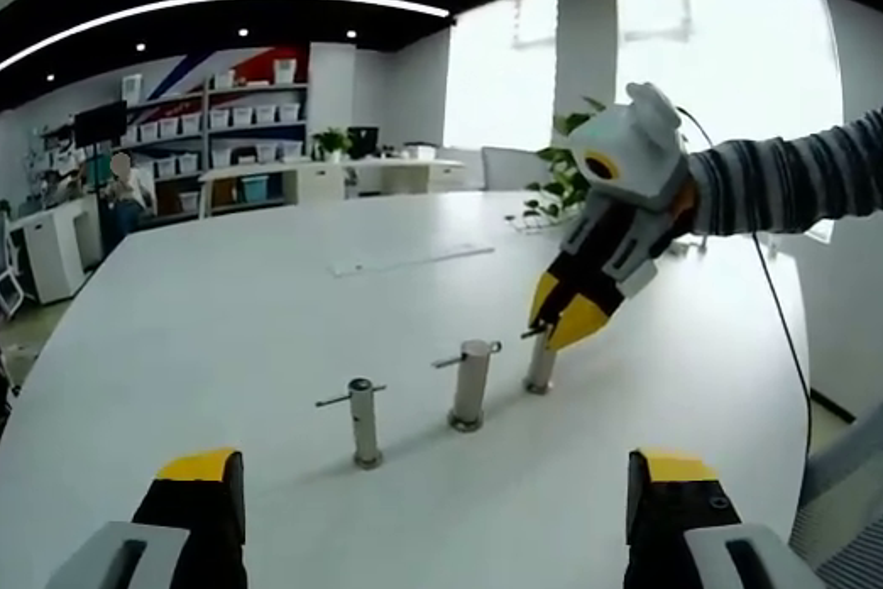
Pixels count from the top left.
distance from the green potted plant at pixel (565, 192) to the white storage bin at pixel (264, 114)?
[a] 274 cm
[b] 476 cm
[b]

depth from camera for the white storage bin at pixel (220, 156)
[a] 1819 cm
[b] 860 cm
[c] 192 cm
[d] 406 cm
[d]

